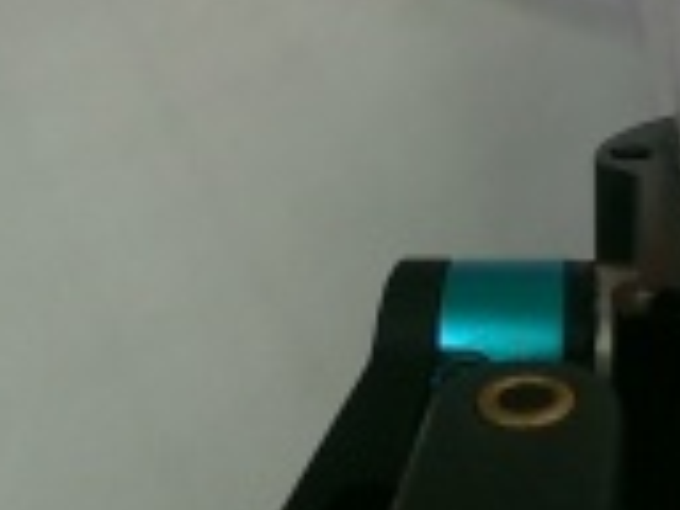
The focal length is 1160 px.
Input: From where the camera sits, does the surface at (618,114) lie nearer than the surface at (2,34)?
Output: yes
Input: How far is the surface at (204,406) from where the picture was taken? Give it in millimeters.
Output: 179 millimetres
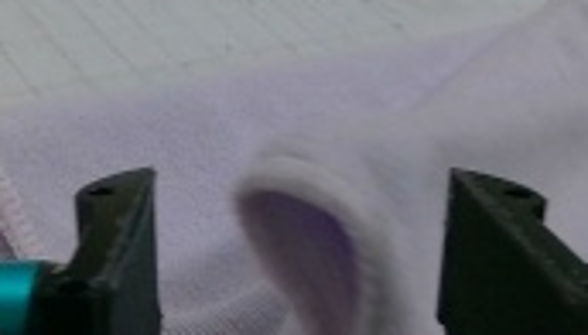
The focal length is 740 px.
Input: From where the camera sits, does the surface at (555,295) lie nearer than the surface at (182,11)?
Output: yes
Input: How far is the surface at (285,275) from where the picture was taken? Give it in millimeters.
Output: 118 millimetres
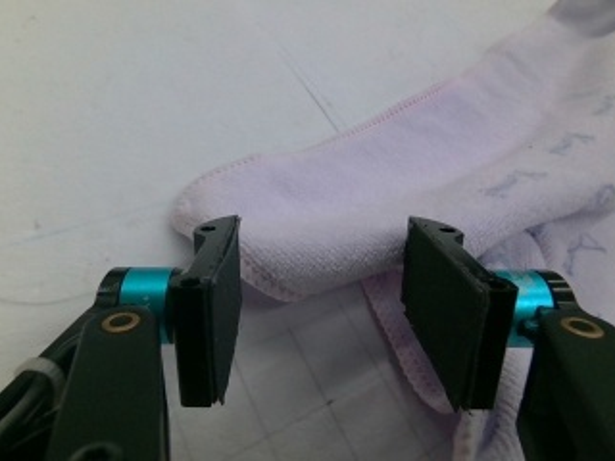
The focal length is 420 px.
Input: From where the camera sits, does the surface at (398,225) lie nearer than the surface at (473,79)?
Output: yes
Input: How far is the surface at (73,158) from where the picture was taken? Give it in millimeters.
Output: 139 millimetres
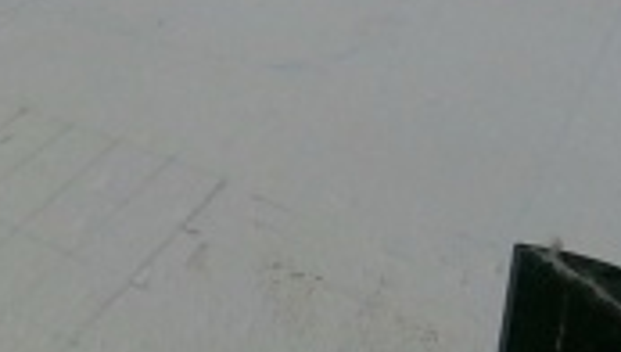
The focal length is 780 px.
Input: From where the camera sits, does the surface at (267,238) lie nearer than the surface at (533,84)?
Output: yes
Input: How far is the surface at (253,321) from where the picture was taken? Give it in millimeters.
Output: 183 millimetres
